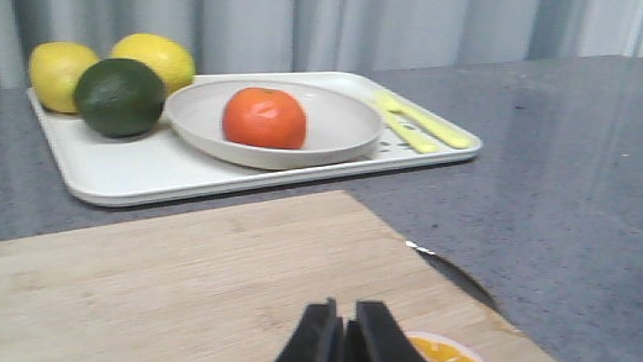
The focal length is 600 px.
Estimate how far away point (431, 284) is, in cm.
35.4
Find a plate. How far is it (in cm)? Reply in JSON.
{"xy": [344, 126], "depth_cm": 60.8}
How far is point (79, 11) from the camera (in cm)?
63.3
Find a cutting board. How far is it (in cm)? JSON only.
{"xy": [105, 342], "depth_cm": 28.3}
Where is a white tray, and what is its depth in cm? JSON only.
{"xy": [154, 167], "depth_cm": 48.1}
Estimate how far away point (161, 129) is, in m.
0.55
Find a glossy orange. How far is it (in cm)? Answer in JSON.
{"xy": [264, 117], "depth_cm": 47.6}
